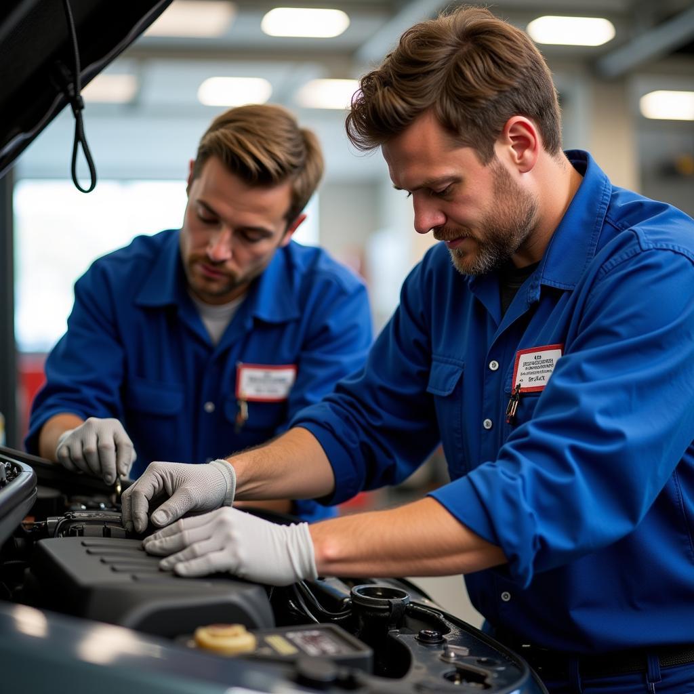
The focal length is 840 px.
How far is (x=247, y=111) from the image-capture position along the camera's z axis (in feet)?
6.24

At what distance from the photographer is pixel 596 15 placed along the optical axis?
5.26m

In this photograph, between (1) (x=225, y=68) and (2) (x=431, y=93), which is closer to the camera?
(2) (x=431, y=93)

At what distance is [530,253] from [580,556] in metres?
0.52

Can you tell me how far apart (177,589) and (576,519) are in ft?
1.42

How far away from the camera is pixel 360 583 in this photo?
127cm

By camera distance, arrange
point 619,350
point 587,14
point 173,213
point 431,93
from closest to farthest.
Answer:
point 619,350, point 431,93, point 587,14, point 173,213

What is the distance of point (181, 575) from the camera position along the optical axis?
33.2 inches

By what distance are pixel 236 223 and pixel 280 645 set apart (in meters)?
1.16

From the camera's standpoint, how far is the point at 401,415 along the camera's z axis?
1495 millimetres

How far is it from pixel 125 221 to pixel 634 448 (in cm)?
916

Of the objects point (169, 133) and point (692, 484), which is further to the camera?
point (169, 133)

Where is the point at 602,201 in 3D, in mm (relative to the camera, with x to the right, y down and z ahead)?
(372, -212, 1218)

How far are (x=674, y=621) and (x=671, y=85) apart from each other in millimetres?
6404

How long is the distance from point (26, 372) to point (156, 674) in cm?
622

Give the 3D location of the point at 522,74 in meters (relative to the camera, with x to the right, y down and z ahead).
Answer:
(0.25, -0.39, 1.21)

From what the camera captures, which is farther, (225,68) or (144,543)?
(225,68)

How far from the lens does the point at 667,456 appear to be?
974 mm

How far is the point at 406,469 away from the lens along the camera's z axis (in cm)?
151

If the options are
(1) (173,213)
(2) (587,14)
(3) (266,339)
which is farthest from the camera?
(1) (173,213)

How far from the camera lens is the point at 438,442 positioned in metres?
1.59

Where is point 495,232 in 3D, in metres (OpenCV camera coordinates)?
(0.22, -0.17, 1.23)

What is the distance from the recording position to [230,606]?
79cm
